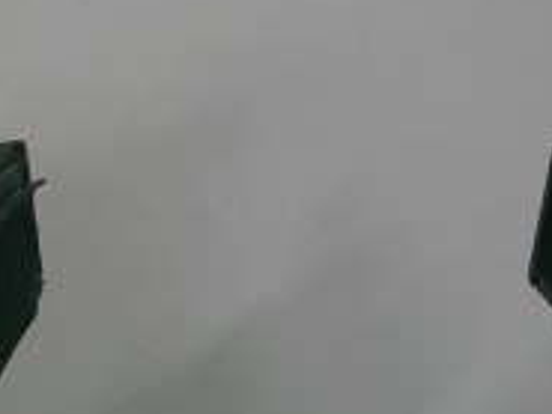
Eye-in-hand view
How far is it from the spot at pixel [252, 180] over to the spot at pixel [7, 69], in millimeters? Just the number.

84

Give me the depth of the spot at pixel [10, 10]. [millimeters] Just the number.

207

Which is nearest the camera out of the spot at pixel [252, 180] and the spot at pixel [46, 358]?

spot at pixel [46, 358]

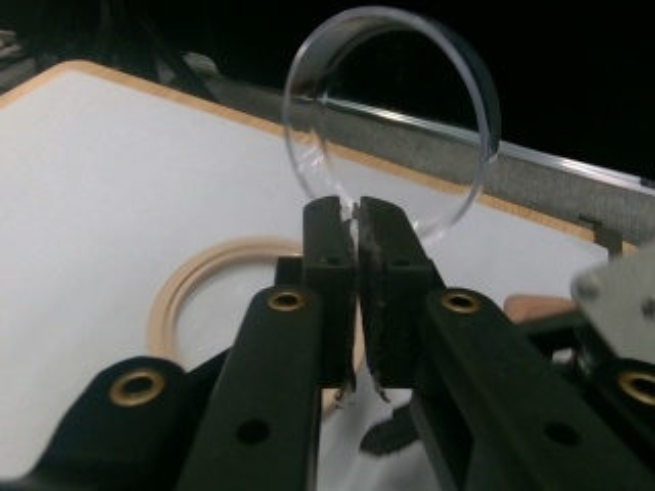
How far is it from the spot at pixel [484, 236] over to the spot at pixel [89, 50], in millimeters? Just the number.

1603

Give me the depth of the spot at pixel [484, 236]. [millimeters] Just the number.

329

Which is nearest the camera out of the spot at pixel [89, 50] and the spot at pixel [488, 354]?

spot at pixel [488, 354]

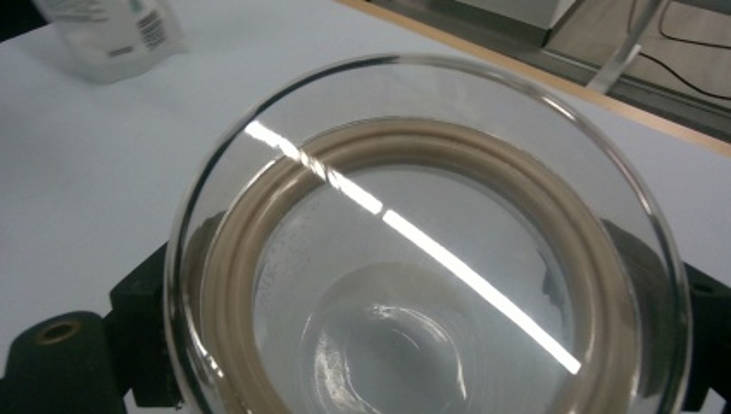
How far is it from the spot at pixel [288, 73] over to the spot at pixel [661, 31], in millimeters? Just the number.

1935

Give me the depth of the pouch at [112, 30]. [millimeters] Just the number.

307

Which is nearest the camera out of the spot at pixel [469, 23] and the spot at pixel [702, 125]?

spot at pixel [702, 125]

